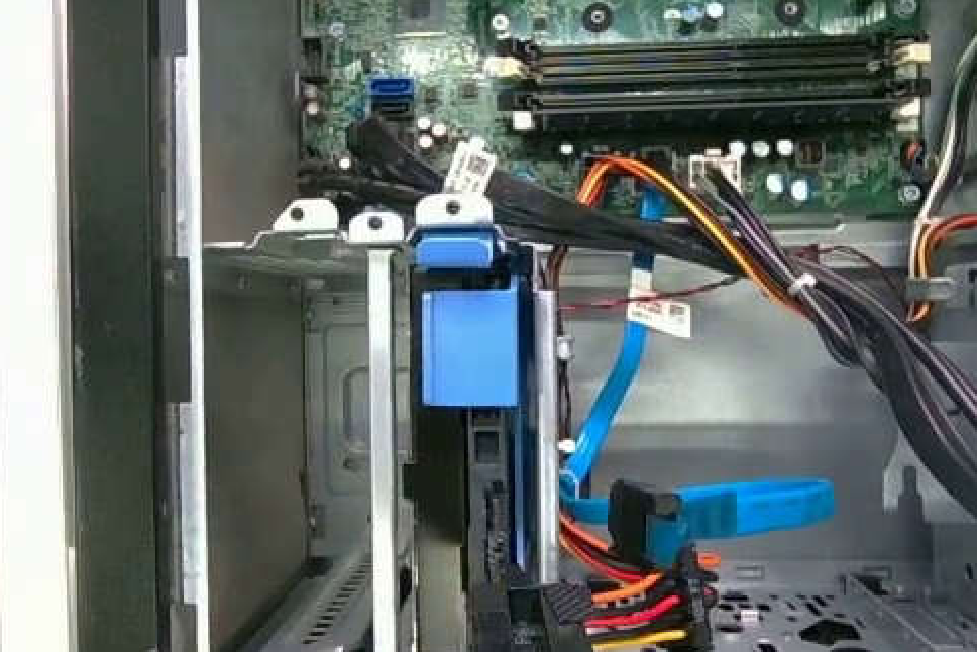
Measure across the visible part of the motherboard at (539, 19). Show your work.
Actual size ≈ 24.3 cm
Opposite edges: (303, 19), (921, 19)
Size in pixels = 921 - 303 = 618 px
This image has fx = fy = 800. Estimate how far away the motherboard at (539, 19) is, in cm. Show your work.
Distance from the camera = focal length × actual size / size in pixels = 800 × 24.3 / 618 = 31.5 cm
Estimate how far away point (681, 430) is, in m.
0.332
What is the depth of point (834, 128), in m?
0.309
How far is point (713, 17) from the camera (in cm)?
30.7
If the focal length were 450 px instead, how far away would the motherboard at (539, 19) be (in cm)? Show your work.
Distance from the camera = focal length × actual size / size in pixels = 450 × 24.3 / 618 = 17.7 cm
